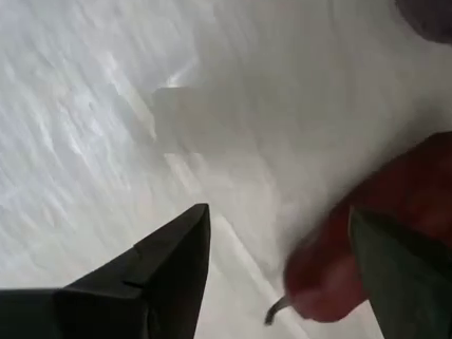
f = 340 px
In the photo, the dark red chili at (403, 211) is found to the right of the gripper.
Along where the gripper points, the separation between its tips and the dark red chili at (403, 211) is 48 mm.
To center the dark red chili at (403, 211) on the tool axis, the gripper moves 64 mm to the right and 22 mm down.
